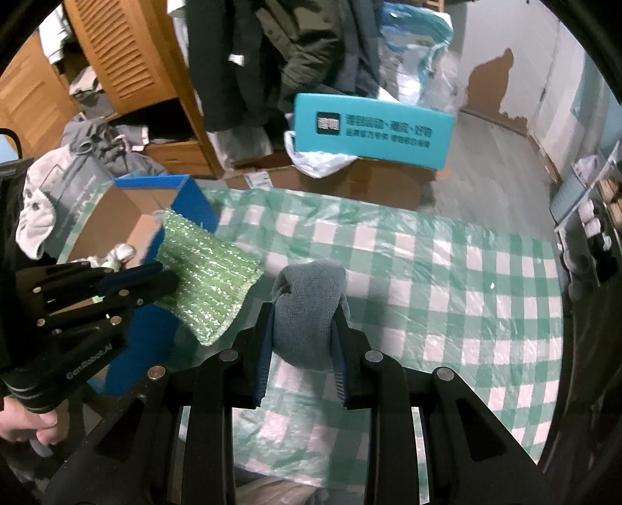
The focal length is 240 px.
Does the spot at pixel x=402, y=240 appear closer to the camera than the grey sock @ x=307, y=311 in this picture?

Nope.

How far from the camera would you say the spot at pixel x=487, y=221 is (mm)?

733 mm.

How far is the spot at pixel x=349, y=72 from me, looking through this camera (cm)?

Estimated at 39.9 cm.

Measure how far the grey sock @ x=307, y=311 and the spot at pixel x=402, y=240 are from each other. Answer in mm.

Around 270 mm.

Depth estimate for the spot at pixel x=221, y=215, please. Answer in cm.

Roughly 39.3 cm.

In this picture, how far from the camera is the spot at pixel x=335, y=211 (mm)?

About 356 mm from the camera.

